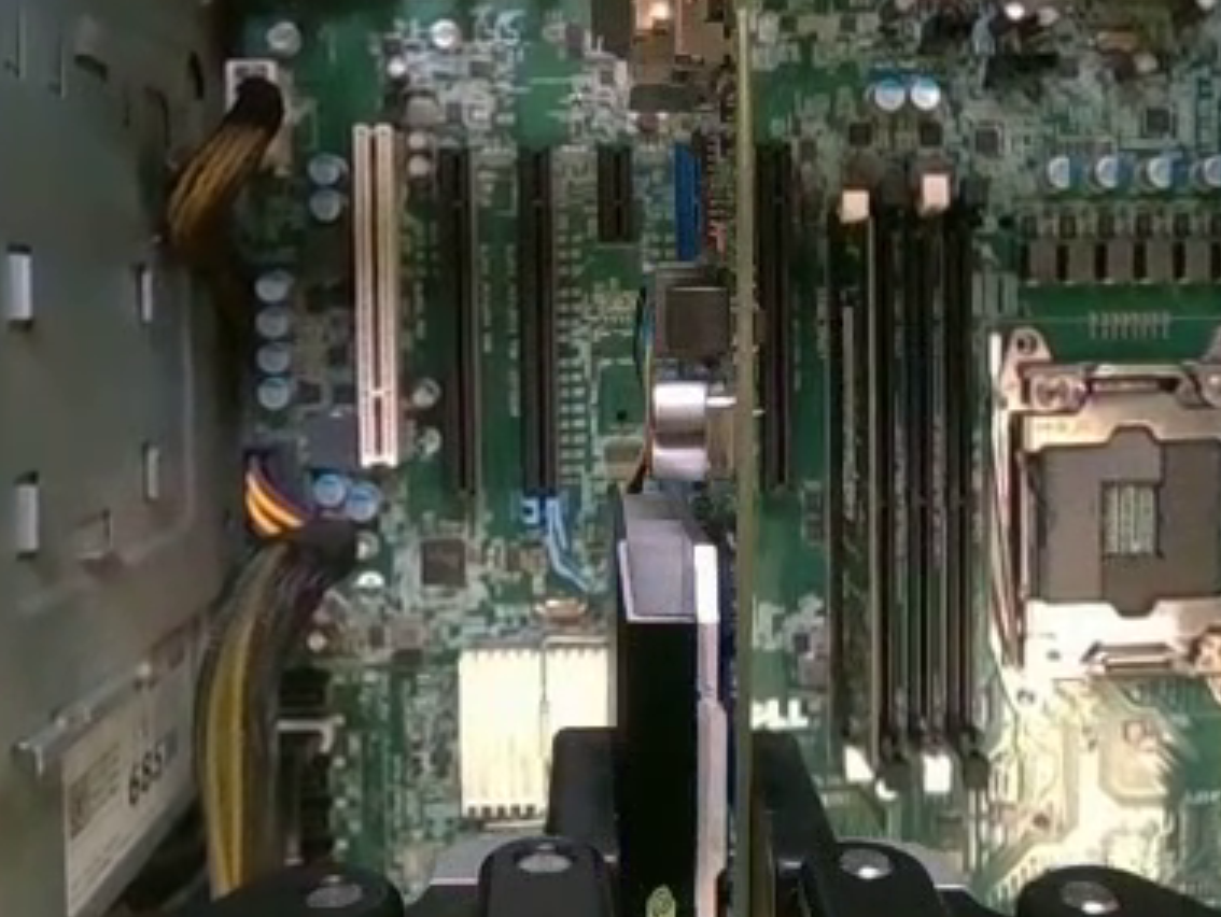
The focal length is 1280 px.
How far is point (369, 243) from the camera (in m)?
0.319
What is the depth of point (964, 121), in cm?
33.2
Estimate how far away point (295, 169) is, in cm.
32.7
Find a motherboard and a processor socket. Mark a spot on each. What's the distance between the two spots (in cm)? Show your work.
Motherboard: pixel (1106, 592), depth ≈ 33.6 cm
Processor socket: pixel (1135, 469), depth ≈ 33.5 cm
Difference in the image plane ≈ 3.3 cm
Depth difference = 33.6 - 33.5 = 0.1 cm
Total distance = √(difference in the image plane² + depth difference²) = √(3.3² + 0.1²) = 3.3 cm
